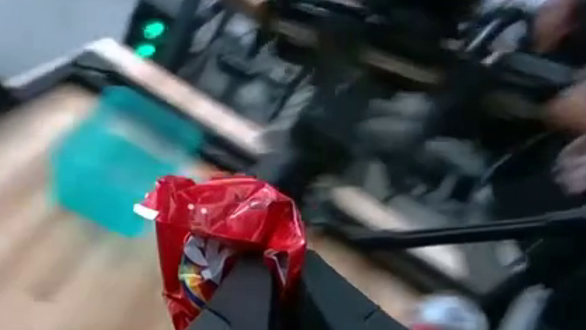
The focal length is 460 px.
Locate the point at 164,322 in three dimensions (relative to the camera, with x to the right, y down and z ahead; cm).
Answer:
(-12.6, 15.4, 42.6)

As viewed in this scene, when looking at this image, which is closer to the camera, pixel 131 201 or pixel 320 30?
pixel 320 30

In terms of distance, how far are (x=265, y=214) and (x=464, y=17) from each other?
0.797 ft

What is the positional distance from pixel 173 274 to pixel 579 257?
704 millimetres

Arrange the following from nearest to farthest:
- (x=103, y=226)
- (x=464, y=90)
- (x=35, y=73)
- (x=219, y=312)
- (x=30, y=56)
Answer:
(x=219, y=312) < (x=464, y=90) < (x=103, y=226) < (x=35, y=73) < (x=30, y=56)

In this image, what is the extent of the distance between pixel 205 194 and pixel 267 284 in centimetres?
3.0

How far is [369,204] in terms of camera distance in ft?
2.739

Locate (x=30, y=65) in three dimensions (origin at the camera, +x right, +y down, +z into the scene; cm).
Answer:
(-127.1, -48.6, 208.7)

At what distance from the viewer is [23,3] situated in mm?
2492

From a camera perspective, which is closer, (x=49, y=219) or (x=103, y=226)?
(x=49, y=219)

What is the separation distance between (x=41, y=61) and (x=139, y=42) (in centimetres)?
52.7

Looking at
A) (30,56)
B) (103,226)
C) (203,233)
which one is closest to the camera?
(203,233)

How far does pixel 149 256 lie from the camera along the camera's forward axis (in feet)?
1.570

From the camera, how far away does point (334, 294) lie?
0.081m

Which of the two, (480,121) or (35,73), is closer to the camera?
(480,121)

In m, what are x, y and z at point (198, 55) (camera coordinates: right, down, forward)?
(-0.563, -0.643, 2.677)

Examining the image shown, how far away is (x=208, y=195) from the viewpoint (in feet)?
0.345

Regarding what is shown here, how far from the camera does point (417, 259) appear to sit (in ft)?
2.525

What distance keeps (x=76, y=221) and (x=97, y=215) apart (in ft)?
0.074

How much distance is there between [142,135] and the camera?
612 millimetres

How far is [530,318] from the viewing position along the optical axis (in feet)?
2.224

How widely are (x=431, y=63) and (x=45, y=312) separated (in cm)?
36.2

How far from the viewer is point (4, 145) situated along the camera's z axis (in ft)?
1.570
